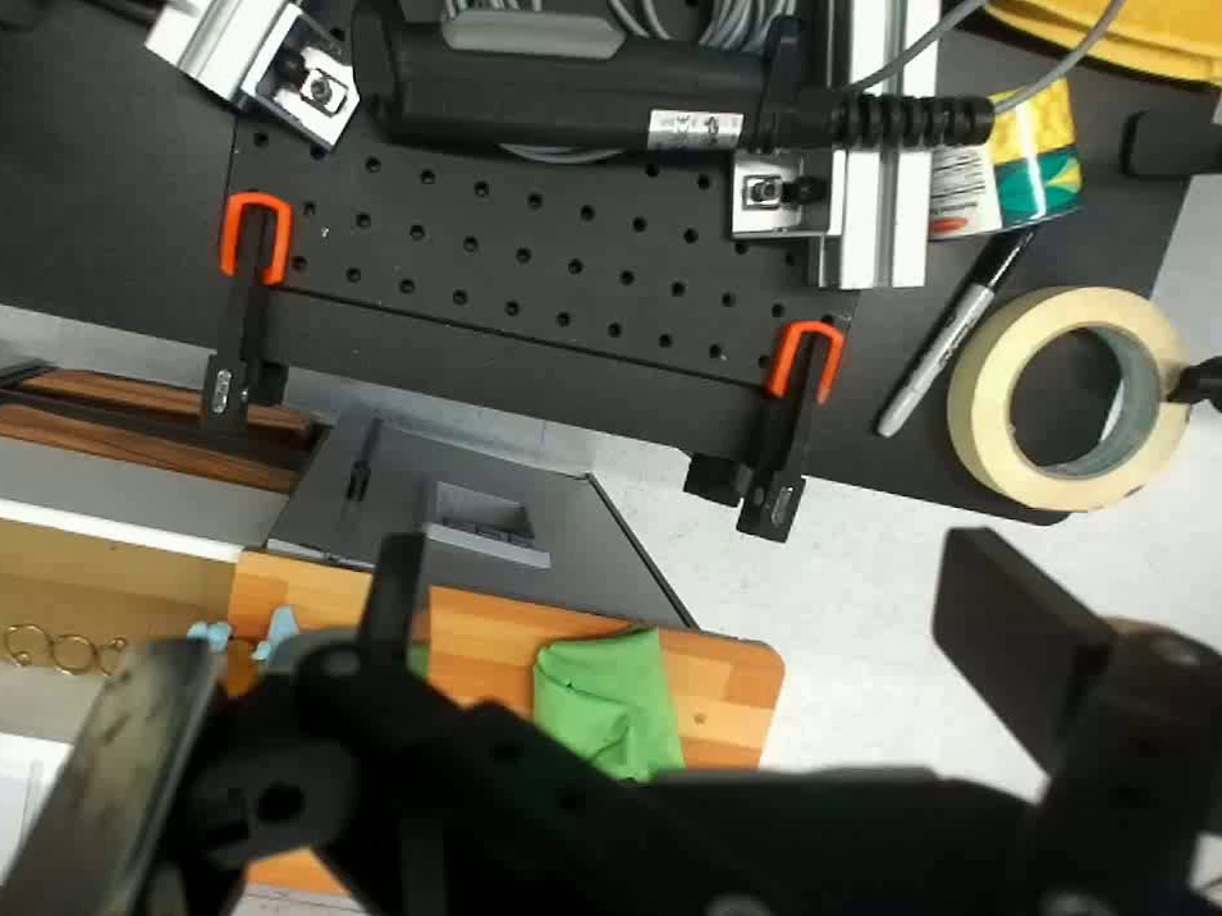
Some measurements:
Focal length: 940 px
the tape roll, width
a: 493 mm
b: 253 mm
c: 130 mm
c
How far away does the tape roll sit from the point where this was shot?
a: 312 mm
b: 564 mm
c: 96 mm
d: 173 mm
b
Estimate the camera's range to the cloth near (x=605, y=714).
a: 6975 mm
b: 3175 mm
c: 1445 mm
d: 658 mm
d
